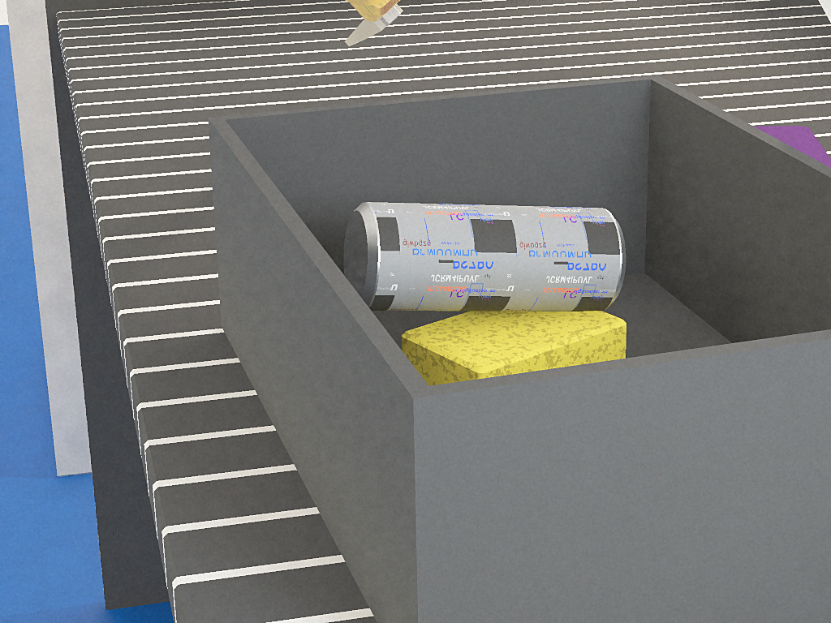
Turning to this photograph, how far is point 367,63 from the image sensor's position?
5.017 feet

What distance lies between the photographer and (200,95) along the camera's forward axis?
1.434 meters

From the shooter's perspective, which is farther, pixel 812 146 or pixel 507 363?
pixel 812 146

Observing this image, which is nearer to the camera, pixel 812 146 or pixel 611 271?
pixel 611 271

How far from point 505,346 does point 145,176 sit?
0.475 metres

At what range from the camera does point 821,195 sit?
0.793 meters

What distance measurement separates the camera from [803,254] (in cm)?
81.7

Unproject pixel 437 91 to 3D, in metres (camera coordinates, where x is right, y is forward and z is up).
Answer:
(0.019, 1.431, 0.185)

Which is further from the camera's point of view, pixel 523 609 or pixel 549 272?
pixel 549 272

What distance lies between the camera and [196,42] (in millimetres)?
1623

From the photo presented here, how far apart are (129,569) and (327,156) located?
1203 mm

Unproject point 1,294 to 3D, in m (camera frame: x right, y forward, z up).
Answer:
(-0.739, 3.031, 0.030)

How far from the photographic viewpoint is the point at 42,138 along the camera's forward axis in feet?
7.166

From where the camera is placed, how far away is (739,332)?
89.3 cm

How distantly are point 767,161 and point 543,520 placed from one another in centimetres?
31.3

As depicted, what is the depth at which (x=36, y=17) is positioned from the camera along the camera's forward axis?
2.129 m

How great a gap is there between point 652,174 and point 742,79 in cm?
50.7
